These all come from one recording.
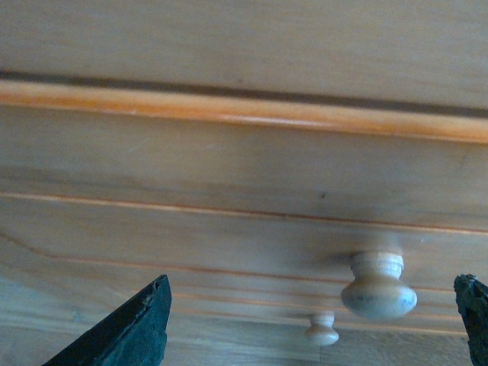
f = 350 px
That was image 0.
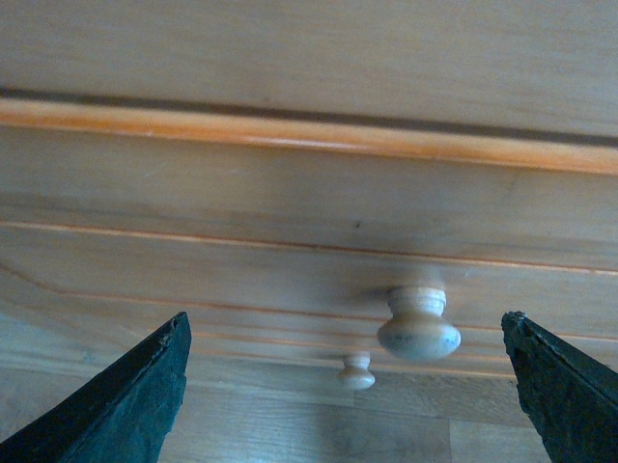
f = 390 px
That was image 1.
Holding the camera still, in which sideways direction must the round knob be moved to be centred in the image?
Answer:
left
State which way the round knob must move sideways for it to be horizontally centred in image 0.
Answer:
left
